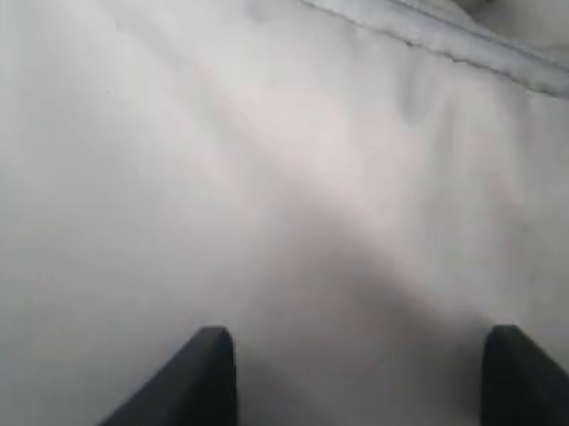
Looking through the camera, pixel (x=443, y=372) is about 12 centimetres away.
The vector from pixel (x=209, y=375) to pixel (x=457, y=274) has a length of 5 centimetres.
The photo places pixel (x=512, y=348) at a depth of 10 centimetres.
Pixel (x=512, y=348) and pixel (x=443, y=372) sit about 2 centimetres from each other.
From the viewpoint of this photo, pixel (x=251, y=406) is 12 centimetres away.
